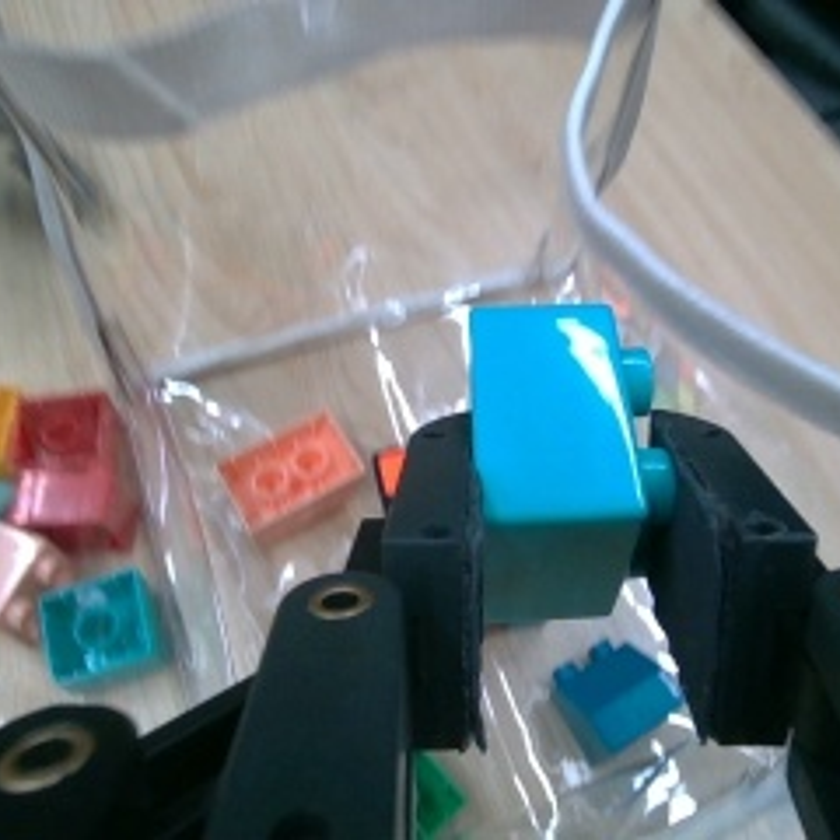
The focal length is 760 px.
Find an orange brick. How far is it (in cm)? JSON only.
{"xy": [292, 470], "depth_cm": 28.6}
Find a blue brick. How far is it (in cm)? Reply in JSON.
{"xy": [614, 694], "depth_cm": 25.0}
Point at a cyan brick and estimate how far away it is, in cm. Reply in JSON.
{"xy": [547, 435], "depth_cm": 9.1}
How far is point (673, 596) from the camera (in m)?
0.088
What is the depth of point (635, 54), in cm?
24.4
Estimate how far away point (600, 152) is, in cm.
28.2
